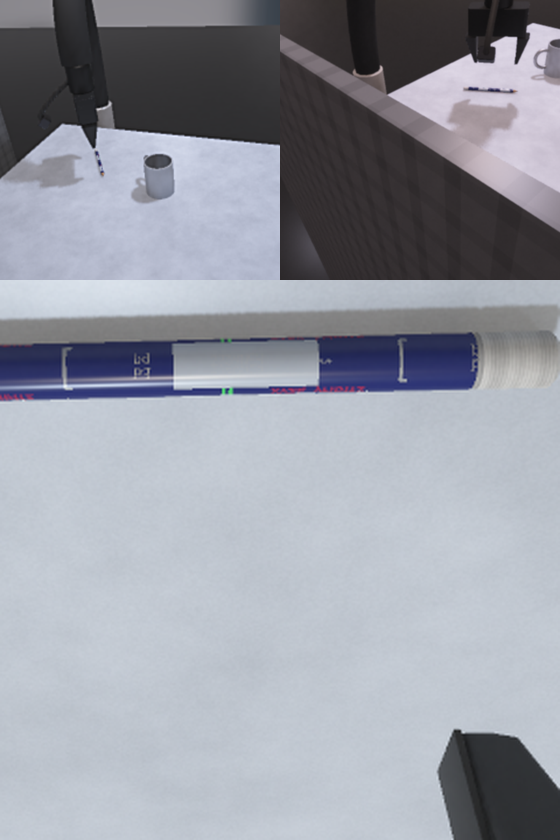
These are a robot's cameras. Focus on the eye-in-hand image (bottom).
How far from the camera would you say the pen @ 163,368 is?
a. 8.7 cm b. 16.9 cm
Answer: b.
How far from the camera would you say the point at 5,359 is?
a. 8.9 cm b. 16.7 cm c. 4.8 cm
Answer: b.
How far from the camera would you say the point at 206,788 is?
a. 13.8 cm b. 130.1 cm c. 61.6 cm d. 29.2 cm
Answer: d.
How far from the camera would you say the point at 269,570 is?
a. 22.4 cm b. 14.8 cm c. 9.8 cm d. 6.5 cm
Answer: a.
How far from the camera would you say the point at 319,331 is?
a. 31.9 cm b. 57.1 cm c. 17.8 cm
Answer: c.
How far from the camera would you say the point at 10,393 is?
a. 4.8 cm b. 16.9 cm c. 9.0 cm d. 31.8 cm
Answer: b.
